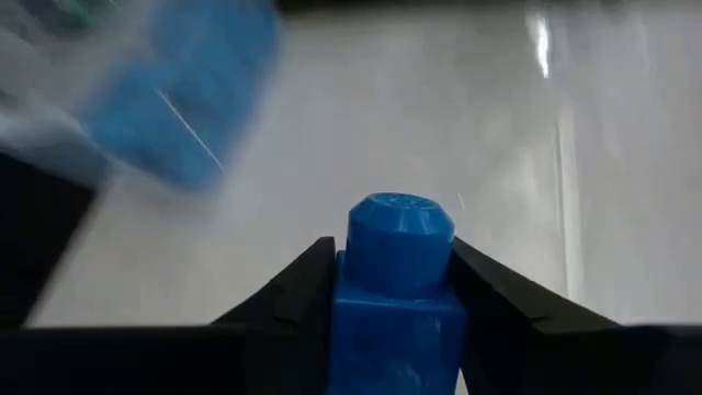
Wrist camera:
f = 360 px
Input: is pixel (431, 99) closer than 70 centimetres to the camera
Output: Yes.
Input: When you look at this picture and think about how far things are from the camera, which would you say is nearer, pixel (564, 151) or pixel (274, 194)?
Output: Pixel (564, 151).
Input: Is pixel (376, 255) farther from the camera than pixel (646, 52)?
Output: No.
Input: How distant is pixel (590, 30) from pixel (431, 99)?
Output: ~13.9 centimetres.
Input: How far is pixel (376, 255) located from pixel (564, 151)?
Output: ~22.5 centimetres.
